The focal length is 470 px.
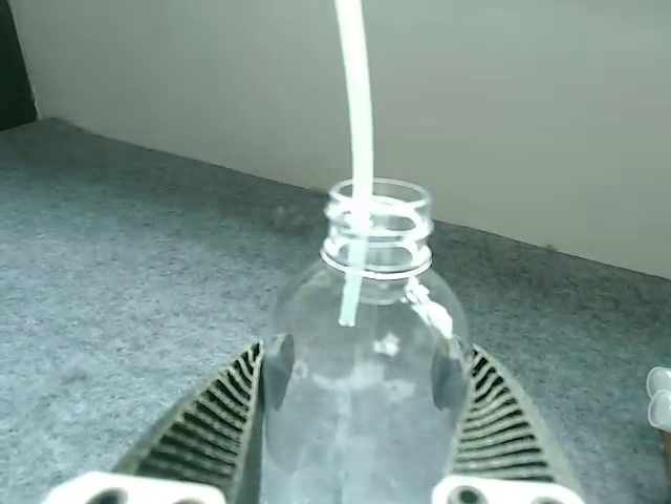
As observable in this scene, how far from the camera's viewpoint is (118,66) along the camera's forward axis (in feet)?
1.88

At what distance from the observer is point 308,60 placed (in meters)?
0.47

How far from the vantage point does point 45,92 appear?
64.6 centimetres

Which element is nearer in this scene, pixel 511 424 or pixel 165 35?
pixel 511 424

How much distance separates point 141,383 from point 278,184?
313 mm

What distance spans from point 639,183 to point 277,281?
1.033 feet

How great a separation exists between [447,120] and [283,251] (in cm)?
19.7

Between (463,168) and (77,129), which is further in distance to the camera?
(77,129)

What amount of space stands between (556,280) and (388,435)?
0.35 meters

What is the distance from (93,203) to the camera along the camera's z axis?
47.5cm

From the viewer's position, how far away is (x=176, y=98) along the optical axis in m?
0.56

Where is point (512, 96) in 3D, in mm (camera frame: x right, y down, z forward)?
(143, -136, 414)

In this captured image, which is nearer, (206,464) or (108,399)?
(206,464)

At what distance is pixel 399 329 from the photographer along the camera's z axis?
10.3cm

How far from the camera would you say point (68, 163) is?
0.56 metres

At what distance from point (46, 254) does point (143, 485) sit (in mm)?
387

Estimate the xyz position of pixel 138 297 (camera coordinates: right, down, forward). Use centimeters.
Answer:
(-15.4, 3.3, 35.0)

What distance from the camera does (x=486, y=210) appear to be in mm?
470

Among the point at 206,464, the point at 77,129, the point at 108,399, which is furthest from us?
the point at 77,129

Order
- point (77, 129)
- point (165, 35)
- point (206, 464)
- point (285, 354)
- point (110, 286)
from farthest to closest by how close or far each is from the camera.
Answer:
point (77, 129) > point (165, 35) > point (110, 286) > point (285, 354) > point (206, 464)

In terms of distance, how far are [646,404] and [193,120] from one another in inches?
20.56

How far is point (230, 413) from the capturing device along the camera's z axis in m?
0.10

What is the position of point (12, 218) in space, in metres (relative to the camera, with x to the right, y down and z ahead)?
(-0.311, -0.031, 0.438)
